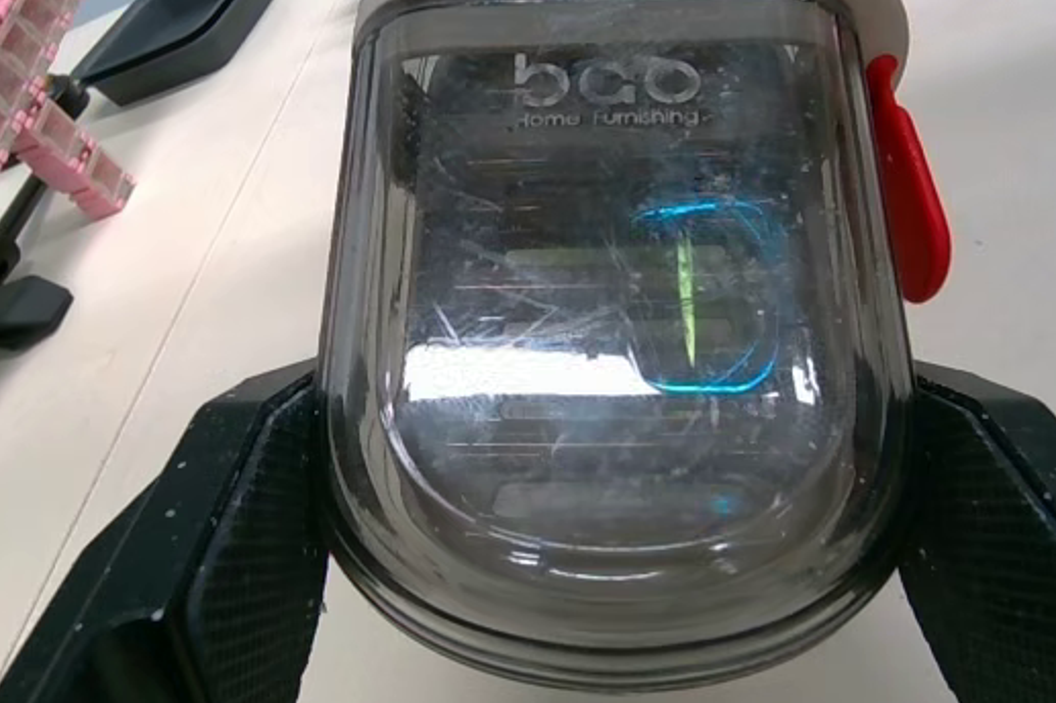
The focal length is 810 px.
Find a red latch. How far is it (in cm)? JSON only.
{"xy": [914, 213], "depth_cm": 10.1}
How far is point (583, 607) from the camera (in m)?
0.075
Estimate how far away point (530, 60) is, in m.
0.094
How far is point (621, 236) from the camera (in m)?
0.089
